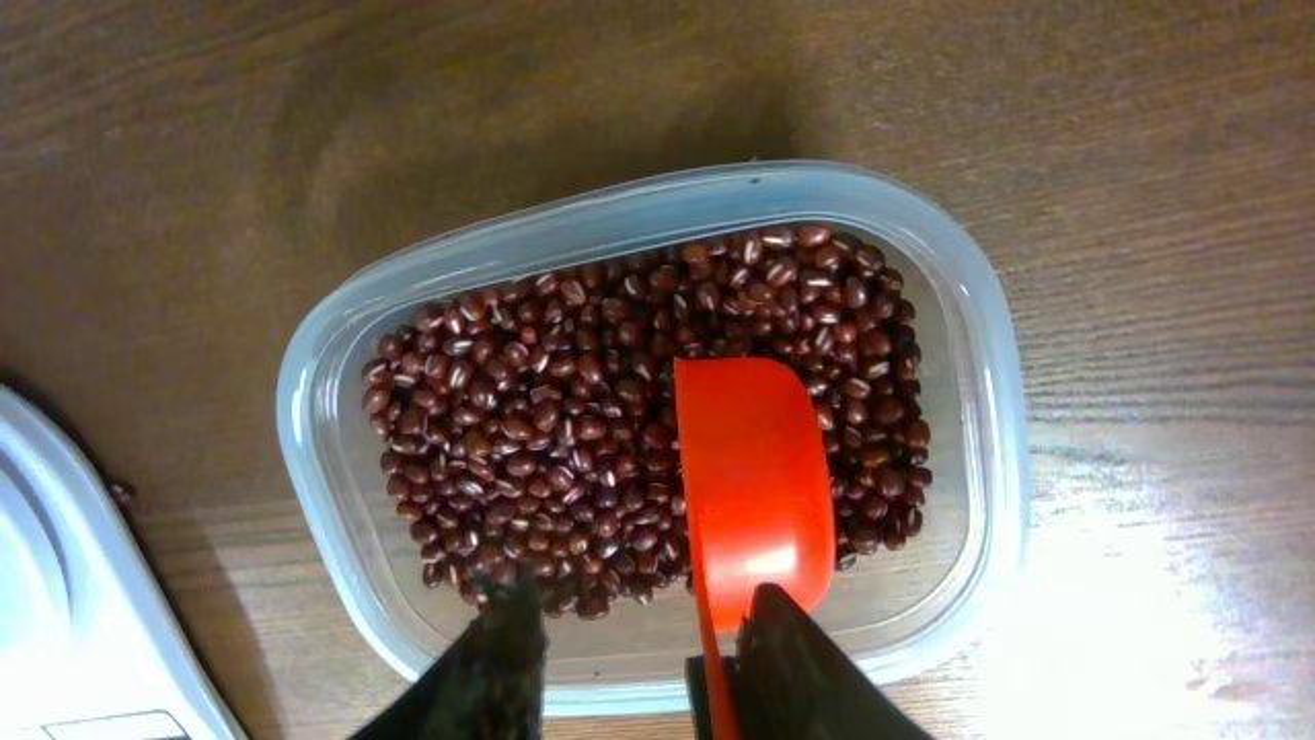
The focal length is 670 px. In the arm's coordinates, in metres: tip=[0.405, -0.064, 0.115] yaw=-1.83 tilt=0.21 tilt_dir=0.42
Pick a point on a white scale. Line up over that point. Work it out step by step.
White scale: pixel (103, 679)
Where the gripper would land: (704, 378)
Gap right in the image ≈ -0.231 m
Gap up in the image ≈ -0.130 m
Image right, in the arm's axes = (cos(yaw), sin(yaw)) = (cos(-1.83), sin(-1.83)) = (-0.256, -0.967)
Image up, in the arm's axes = (-sin(yaw), cos(yaw)) = (0.967, -0.256)
Move = gap right · image right + gap up · image up = -0.231 · (-0.256, -0.967) + (-0.130) · (0.967, -0.256) = (-0.067, 0.257) m
Goal = tip + move = (0.405, -0.064) + (-0.067, 0.257) = (0.338, 0.193) m
Length of the move = √((-0.067)² + 0.257²) = 0.266 m
Lined up before the move (within 0.02 m)? 0.266 ≥ 0.02, so no
